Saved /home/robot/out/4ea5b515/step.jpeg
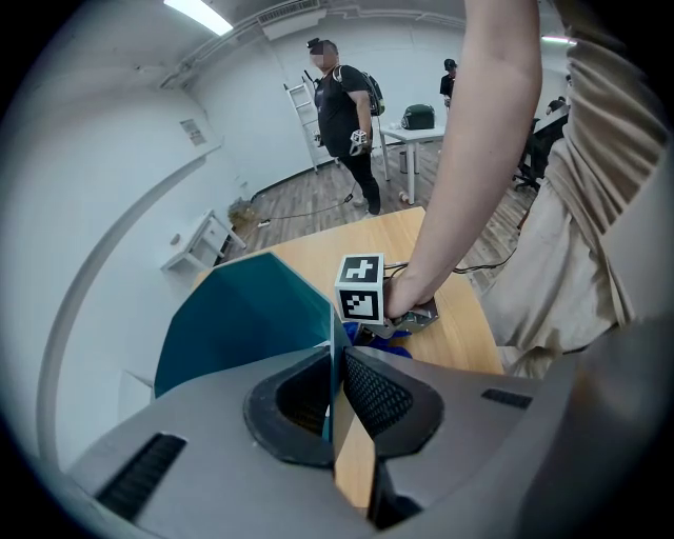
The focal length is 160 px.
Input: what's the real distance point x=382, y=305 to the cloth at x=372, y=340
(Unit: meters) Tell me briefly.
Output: Roughly 0.13 m.
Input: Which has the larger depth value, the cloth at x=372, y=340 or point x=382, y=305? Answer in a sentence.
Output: The cloth at x=372, y=340 is the farther one.
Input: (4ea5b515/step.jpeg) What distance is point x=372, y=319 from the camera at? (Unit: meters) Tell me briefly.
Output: Approximately 0.22 m.
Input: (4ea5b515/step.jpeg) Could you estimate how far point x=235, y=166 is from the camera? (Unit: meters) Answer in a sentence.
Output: It's 2.92 m away.
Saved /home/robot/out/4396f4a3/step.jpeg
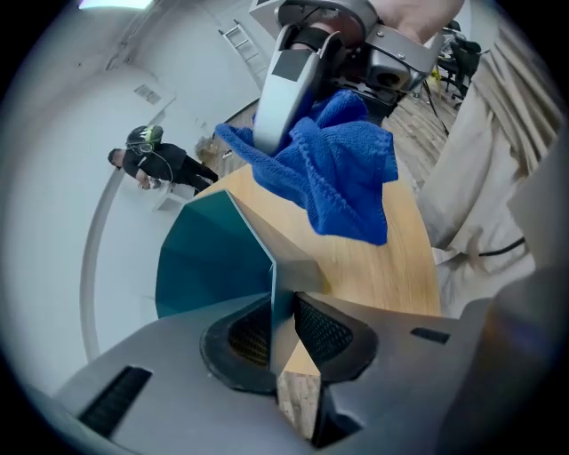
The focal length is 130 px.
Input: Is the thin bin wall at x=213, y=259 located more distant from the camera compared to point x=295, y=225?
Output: No.
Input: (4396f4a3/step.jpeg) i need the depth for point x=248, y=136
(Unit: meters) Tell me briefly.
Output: 0.11 m from the camera.
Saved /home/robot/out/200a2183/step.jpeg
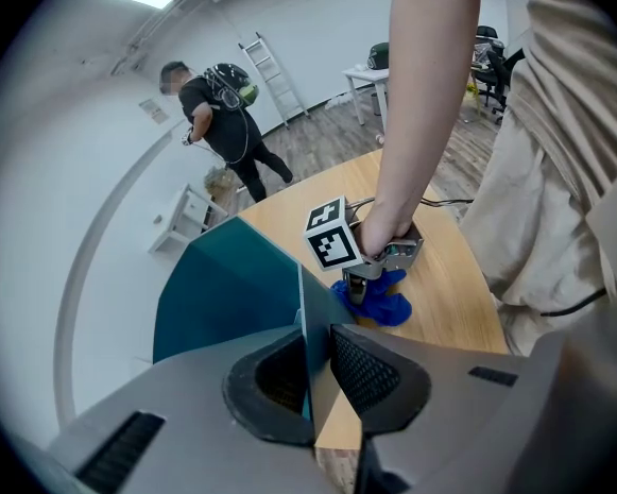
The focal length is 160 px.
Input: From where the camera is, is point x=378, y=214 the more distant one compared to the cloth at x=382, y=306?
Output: No.
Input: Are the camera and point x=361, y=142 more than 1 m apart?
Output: Yes.
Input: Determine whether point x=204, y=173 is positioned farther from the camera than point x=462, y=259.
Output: Yes.
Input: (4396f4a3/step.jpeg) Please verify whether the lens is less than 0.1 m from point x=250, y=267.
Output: No.
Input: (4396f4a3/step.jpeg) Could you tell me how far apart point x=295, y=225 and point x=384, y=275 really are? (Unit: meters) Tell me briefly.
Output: approx 0.29 m
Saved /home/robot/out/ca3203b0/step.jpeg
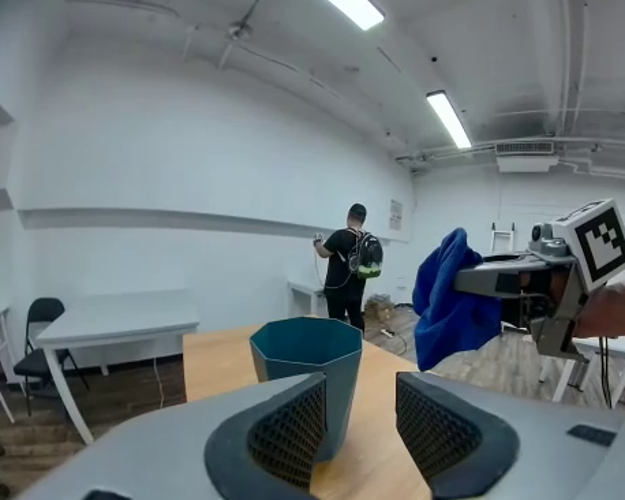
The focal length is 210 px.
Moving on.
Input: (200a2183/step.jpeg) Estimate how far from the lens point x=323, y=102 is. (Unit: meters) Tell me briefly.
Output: Around 2.84 m.
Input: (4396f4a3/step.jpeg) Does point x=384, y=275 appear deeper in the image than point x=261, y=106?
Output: Yes.
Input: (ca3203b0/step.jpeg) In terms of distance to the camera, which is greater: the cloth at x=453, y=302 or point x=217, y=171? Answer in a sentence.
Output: I'd go with point x=217, y=171.
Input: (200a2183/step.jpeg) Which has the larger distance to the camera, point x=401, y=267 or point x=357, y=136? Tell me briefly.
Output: Point x=357, y=136, by depth.
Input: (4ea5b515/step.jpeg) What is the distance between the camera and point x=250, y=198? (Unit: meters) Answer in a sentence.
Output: That's 3.42 m.
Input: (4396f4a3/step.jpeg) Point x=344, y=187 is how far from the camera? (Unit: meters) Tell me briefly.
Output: 0.10 m, roughly.
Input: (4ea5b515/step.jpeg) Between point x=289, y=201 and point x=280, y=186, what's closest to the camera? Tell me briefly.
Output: Point x=289, y=201, by the look of it.
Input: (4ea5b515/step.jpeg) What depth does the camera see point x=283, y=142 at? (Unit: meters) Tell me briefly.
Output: Looks like 2.78 m.
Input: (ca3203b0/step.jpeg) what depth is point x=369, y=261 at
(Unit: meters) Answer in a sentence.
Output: Its depth is about 1.96 m.
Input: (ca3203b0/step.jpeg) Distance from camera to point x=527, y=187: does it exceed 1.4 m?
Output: Yes.
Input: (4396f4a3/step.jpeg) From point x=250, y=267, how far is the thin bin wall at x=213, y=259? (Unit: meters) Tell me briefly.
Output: About 0.07 m, straight-line.
